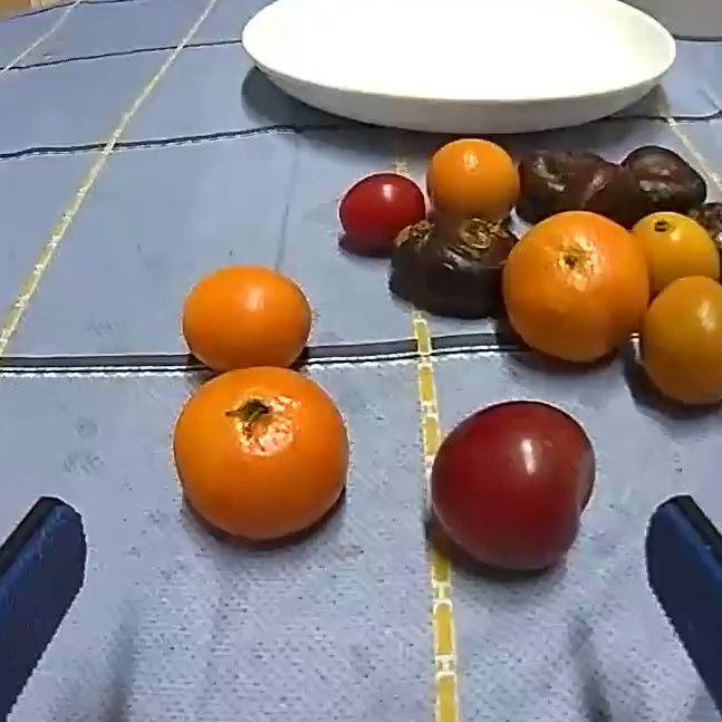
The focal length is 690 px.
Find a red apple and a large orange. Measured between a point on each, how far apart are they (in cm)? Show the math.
Red apple: pixel (513, 473), depth ≈ 14.9 cm
Large orange: pixel (575, 277), depth ≈ 19.6 cm
Difference across the image ≈ 5.5 cm
Depth difference = 19.6 − 14.9 = 4.7 cm
Distance = √(difference across the image² + depth difference²) = √(5.5² + 4.7²) = 7.2 cm
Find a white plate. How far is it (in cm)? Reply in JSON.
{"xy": [444, 50], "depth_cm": 42.2}
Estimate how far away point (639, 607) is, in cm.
14.9
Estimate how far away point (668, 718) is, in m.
0.126
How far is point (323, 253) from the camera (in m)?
0.268
